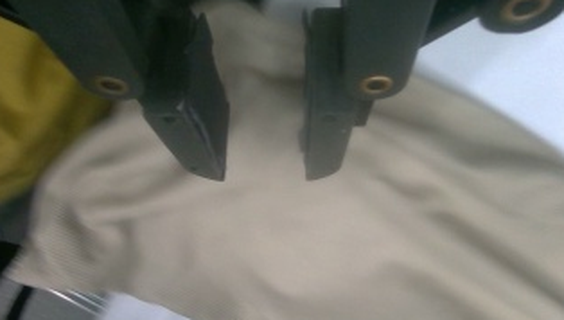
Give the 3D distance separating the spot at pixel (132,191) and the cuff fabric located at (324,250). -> Around 2.8 inches.
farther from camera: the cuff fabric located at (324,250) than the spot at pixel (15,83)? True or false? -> False
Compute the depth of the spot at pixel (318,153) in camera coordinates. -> Somewhere near 3.6 inches.
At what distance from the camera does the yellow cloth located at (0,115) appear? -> It's 8.4 inches away.
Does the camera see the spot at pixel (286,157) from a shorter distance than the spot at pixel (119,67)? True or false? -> False
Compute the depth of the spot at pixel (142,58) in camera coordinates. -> The spot at pixel (142,58) sits about 2.7 inches away.
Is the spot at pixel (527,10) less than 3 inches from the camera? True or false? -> True
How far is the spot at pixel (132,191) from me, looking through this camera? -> It's about 5.4 inches away.
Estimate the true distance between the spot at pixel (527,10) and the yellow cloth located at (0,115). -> Close to 9.5 inches.
